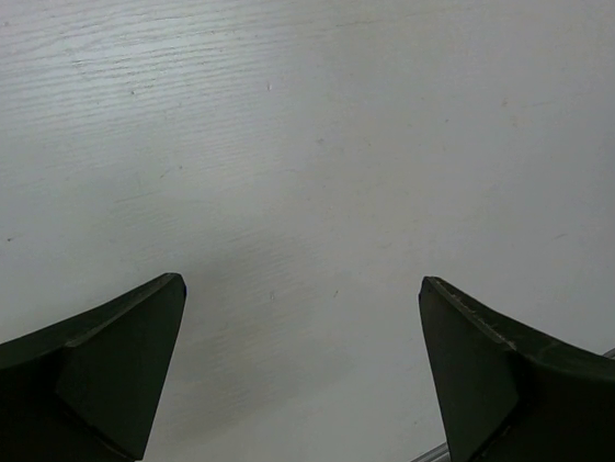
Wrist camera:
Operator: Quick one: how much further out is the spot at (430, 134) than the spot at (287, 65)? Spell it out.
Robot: five centimetres
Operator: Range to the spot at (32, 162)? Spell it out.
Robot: twenty-six centimetres
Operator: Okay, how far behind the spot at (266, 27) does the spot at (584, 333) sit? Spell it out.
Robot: sixteen centimetres
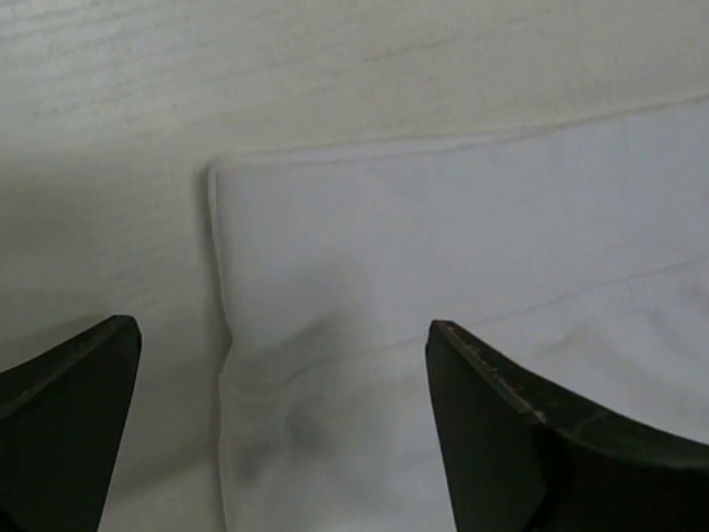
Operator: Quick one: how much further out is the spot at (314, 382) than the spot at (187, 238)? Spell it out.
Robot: three centimetres
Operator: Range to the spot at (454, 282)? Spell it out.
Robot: twenty-two centimetres
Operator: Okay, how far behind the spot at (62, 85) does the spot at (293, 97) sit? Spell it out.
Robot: three centimetres
